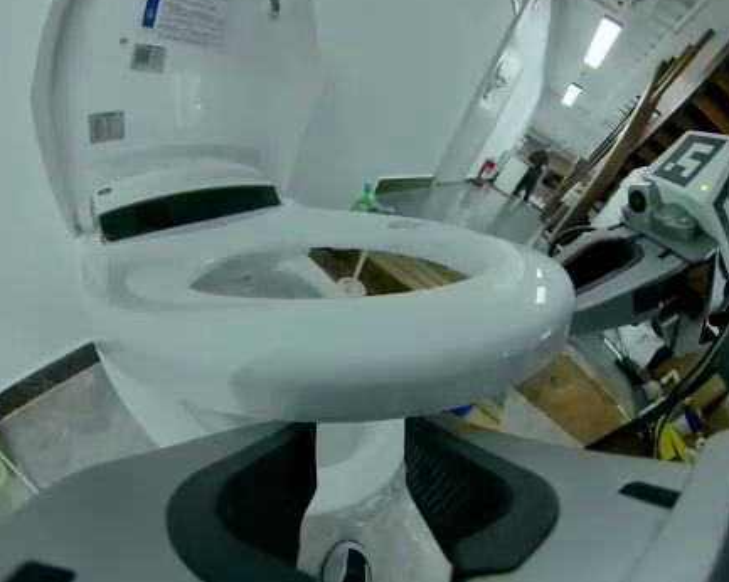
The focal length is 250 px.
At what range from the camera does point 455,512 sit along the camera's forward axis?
7.4 cm

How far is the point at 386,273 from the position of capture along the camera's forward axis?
1080 mm

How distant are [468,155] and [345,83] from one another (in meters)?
2.311

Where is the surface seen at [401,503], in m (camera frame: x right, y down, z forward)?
(0.114, 0.644, 0.630)

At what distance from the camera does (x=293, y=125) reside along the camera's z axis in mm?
442

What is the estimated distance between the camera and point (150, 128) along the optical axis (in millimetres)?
279

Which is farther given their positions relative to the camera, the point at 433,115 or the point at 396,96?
the point at 433,115

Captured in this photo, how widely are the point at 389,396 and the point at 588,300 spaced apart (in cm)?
14.7

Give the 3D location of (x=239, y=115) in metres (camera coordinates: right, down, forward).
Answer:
(-0.228, -0.326, 0.386)

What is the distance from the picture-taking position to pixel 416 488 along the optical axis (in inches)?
3.80

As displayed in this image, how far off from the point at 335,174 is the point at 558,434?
1673mm

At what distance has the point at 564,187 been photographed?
11.394 feet

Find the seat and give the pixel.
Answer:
[377, 330]

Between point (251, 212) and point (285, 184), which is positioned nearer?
point (251, 212)

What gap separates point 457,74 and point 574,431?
2.136 m

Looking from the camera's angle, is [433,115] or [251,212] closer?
[251,212]

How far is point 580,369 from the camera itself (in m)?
0.947

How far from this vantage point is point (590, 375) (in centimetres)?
92.6
